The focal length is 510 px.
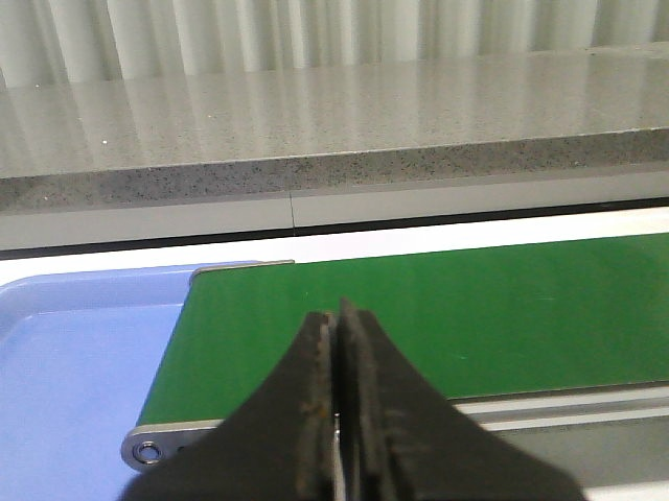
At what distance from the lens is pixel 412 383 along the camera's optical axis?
83 millimetres

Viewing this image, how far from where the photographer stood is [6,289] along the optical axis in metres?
0.46

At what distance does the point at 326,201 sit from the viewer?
578 millimetres

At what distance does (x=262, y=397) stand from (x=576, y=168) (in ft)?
1.86

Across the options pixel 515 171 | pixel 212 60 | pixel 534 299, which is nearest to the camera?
pixel 534 299

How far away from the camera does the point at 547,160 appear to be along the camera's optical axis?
0.56m

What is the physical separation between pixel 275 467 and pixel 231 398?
0.23 m

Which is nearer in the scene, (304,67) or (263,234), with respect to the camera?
(263,234)

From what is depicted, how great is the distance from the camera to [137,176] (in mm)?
546

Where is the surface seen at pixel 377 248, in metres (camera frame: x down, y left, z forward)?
(0.023, -0.045, 0.537)

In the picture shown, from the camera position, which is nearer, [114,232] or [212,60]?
[114,232]

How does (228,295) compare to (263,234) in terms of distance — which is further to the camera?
(263,234)

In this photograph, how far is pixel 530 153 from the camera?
21.74 inches

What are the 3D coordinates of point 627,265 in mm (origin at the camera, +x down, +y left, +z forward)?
(26, -201, 356)

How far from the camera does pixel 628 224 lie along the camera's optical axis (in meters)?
0.53

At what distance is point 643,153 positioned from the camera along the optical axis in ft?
1.83

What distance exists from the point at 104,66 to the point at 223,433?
111.9 centimetres

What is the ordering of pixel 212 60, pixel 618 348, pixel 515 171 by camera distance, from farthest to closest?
pixel 212 60
pixel 515 171
pixel 618 348

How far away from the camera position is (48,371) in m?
0.40

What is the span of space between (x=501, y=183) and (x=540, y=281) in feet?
0.81

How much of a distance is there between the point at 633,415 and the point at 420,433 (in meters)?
0.25

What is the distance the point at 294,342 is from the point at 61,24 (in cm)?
111.0

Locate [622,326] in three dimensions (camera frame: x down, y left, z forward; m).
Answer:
(0.057, -0.166, 0.300)
